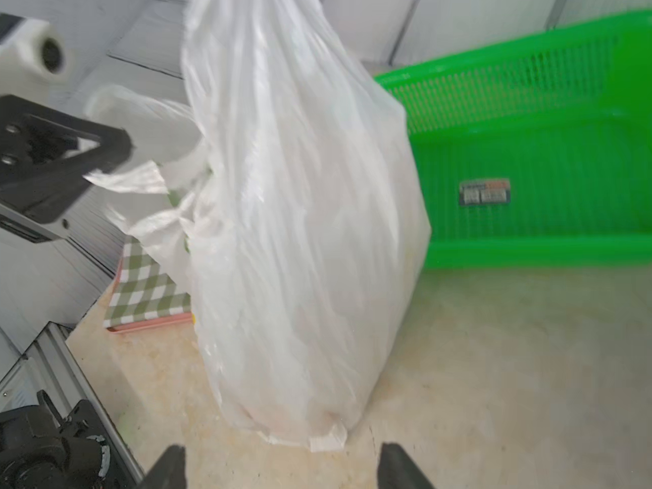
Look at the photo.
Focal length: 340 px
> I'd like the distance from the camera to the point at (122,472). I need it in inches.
15.8 in
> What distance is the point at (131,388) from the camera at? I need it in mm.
469 mm
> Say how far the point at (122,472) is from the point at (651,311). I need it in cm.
60.0 cm
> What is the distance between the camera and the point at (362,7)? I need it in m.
0.602 m
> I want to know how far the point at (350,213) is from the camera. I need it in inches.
7.4 in
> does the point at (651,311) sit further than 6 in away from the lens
Yes
